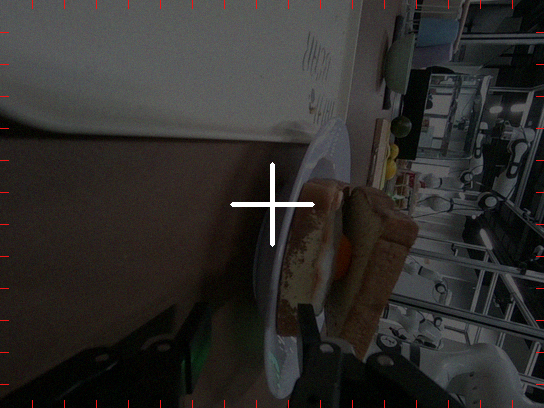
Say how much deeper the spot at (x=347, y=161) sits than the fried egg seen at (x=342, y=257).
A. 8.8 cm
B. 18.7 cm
A.
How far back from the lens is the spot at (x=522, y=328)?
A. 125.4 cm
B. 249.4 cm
A.
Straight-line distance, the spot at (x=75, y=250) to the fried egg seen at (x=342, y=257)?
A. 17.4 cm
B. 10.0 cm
A.
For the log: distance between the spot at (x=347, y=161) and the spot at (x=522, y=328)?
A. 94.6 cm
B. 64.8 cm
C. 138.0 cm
C.
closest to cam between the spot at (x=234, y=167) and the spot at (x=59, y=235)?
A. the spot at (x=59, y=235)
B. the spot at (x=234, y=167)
A.
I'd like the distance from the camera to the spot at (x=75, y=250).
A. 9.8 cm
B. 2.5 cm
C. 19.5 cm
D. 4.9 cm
A.
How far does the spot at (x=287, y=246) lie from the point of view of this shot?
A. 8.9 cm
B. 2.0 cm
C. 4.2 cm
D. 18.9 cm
D.
